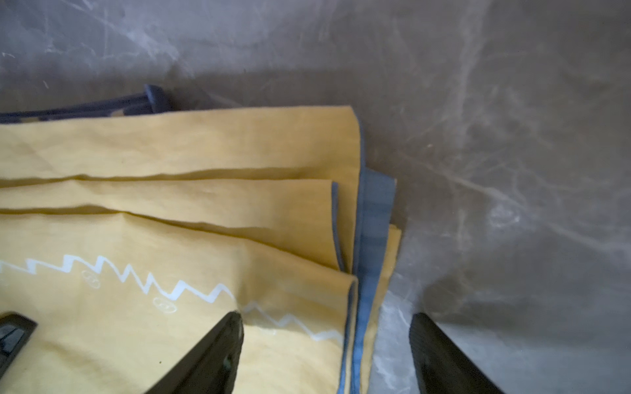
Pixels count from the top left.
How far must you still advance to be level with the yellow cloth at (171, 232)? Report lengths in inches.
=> 0.6
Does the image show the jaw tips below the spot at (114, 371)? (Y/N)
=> N
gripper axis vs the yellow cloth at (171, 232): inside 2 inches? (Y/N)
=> N
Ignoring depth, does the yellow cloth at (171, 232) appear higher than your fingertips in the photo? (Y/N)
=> Y
